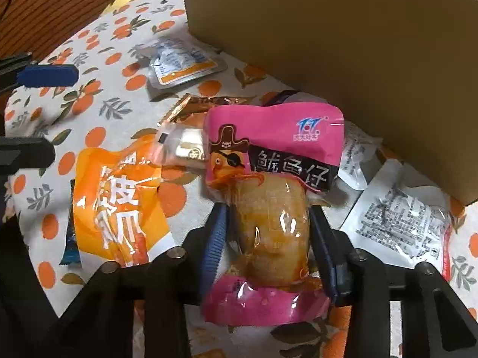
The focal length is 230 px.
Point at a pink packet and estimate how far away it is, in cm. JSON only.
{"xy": [298, 138], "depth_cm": 10.8}
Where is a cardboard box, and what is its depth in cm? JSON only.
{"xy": [355, 20], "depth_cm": 10.5}
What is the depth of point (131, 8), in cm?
27.2
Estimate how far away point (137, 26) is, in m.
0.236
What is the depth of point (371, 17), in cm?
9.7
